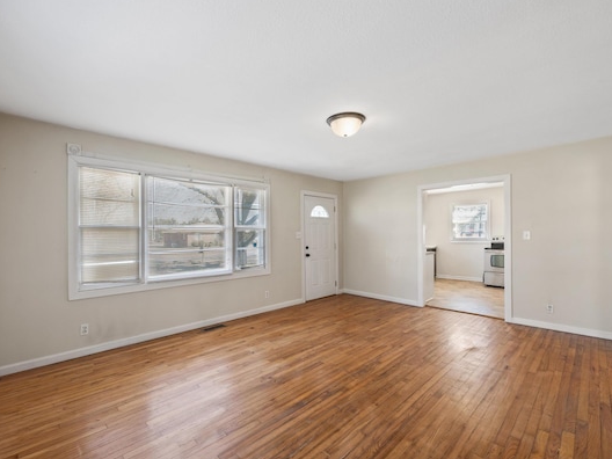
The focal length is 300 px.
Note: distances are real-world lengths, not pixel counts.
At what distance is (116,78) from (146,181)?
5.71ft

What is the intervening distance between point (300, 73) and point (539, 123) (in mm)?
2797

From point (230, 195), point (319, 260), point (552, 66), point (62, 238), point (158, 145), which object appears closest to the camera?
point (552, 66)

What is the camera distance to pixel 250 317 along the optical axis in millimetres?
4779

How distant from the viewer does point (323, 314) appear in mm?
4970

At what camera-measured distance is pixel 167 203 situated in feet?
12.9

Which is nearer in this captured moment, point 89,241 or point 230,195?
point 89,241

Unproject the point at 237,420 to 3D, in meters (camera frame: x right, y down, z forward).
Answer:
(-0.51, 1.39, 2.14)

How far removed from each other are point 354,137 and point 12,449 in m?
4.00

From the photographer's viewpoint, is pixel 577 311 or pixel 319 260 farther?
pixel 319 260

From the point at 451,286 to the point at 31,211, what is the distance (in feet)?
26.3

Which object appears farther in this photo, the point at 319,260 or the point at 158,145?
the point at 319,260

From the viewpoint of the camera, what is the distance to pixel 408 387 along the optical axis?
2634 millimetres

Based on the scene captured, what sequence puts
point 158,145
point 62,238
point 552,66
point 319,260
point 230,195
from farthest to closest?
point 319,260 > point 230,195 > point 158,145 > point 62,238 > point 552,66

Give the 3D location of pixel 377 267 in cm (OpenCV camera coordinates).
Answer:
(144, 78, 617)

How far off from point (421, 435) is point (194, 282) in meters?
3.25

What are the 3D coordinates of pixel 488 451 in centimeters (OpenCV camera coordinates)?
(112, 137, 188)

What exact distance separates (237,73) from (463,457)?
293cm

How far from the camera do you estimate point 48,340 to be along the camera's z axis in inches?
117

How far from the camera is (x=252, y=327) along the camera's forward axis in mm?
4245

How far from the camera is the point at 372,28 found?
5.67ft

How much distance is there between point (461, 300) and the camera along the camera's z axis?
5.96 m

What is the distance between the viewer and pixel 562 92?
261 cm
